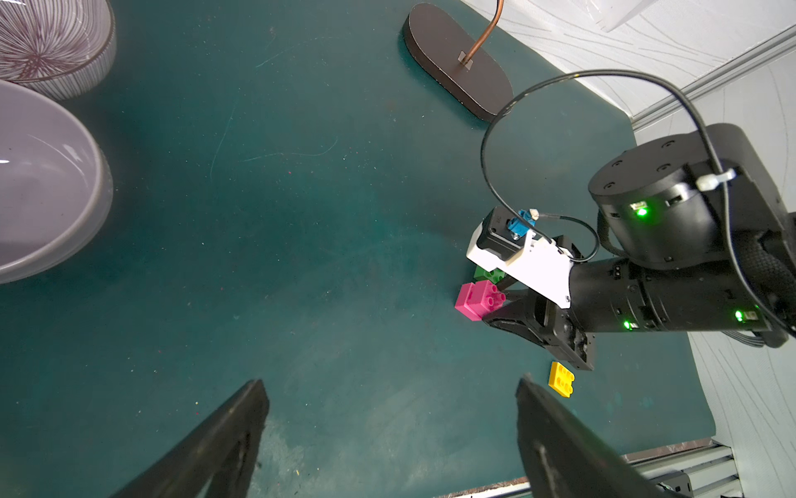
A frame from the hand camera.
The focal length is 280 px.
vertical distance from gripper axis to the bowl at (64,21) (gripper frame)?
(A) 13.5 cm down
(B) 13.5 cm up
-> (B) 13.5 cm up
What's the range from the camera to the bowl at (64,21)?
(A) 12.6 cm
(B) 22.7 cm
-> (B) 22.7 cm
Work out how far left or right the bowl at (64,21) is from the claw.
(A) 27.0 cm right
(B) 27.0 cm left
-> (B) 27.0 cm left
